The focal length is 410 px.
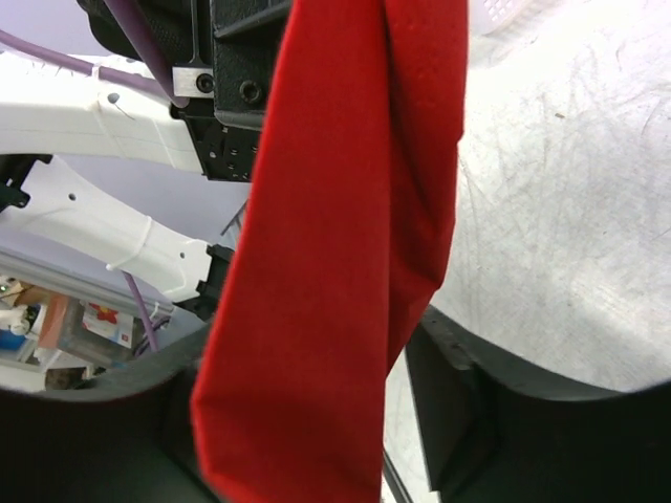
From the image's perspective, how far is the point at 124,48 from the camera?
0.694 feet

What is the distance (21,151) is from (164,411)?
12.03 inches

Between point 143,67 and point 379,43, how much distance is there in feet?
0.815

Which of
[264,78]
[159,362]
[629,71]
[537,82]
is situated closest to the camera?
[159,362]

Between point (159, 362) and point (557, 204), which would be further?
point (557, 204)

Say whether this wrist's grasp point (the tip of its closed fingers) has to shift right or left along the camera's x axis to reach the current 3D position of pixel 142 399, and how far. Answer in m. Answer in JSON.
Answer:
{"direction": "left", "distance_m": 0.025}

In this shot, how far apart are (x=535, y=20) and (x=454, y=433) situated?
0.540 metres

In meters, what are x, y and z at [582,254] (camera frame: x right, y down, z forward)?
(0.203, 0.003, 0.334)

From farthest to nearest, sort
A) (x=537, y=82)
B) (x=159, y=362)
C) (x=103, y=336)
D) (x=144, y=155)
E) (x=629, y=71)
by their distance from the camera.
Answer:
(x=103, y=336) > (x=537, y=82) > (x=629, y=71) > (x=144, y=155) > (x=159, y=362)

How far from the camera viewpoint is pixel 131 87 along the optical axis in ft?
0.818

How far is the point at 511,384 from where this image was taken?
2.78 inches

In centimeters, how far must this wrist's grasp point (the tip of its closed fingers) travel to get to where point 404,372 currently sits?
28.5

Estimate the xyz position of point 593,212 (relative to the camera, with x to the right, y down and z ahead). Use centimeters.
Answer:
(21.8, -3.2, 34.2)

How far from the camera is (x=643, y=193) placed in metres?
0.321

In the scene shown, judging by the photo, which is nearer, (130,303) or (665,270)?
(665,270)

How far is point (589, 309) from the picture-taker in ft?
1.029

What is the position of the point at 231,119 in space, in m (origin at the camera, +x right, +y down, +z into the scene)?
(-0.030, -0.038, 0.120)

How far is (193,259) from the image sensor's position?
46.9cm

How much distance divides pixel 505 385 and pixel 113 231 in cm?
41.7

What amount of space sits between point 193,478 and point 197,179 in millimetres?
715

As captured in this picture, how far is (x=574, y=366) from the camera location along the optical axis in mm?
305

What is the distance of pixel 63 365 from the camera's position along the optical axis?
916 millimetres

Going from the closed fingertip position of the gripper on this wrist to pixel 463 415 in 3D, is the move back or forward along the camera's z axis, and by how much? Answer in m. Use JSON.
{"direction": "back", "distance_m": 0.067}

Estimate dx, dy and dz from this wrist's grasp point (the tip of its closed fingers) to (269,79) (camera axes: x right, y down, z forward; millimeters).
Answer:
(-15, -68, -32)

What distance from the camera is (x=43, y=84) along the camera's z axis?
0.820 feet

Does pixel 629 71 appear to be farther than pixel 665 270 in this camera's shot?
Yes

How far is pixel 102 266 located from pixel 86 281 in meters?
0.041
